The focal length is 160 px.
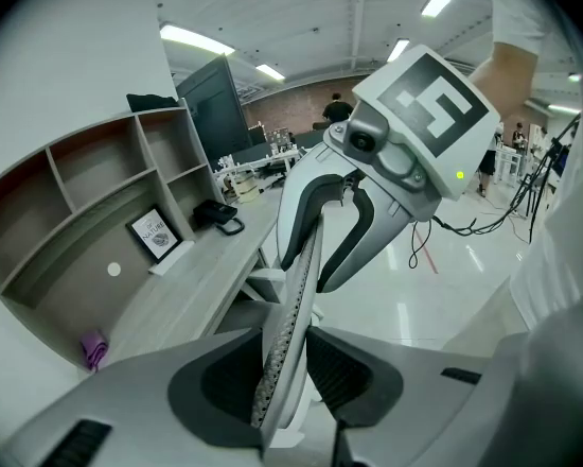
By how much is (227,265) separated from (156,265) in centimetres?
36.1

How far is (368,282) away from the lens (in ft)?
3.538

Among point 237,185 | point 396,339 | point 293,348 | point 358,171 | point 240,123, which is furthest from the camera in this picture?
point 237,185

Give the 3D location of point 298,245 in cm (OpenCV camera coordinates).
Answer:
(0.6, 1.0, 13.7)

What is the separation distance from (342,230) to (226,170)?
8.011ft

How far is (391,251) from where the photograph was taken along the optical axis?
1280 mm

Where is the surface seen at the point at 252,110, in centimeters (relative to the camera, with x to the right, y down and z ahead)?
(-121.0, -397.0, 445.7)

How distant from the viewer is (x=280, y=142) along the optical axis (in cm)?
250.3

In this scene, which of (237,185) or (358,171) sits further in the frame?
(237,185)

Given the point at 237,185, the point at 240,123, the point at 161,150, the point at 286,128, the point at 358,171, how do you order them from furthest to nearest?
the point at 237,185 > the point at 286,128 > the point at 240,123 > the point at 161,150 > the point at 358,171

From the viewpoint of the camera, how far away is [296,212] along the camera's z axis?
0.129m

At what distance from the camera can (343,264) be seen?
0.121 m

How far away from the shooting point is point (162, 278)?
0.462 m

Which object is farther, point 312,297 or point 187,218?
point 187,218

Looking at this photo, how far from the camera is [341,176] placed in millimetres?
119

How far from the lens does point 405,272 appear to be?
1067 millimetres

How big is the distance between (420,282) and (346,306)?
592mm

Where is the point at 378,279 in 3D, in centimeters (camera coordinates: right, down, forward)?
(65.3, 33.5, 107.7)

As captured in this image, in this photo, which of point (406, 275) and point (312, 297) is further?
point (406, 275)

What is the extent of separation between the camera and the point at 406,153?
9.4cm

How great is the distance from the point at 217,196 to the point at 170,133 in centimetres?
39.5

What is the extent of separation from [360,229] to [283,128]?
2.890 m

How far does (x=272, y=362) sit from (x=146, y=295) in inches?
22.91
